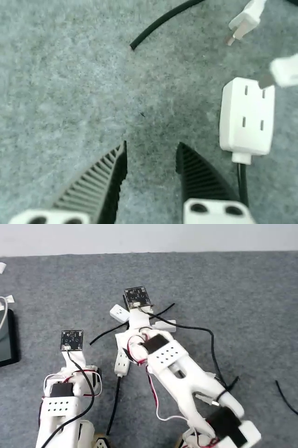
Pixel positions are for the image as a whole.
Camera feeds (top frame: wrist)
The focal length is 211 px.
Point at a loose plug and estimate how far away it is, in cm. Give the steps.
Location: (244, 21)
Opposite edges: (238, 14), (254, 28)
Apparent size = sqrt((254 - 238)^2 + (28 - 14)^2) = 21 px
Real size: about 1.3 cm
Depth = focal length * real size / apparent size = 211 * 1.3 / 21 = 13.1 cm
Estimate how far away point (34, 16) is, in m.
0.141
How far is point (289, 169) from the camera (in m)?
0.140
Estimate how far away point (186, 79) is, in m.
0.142
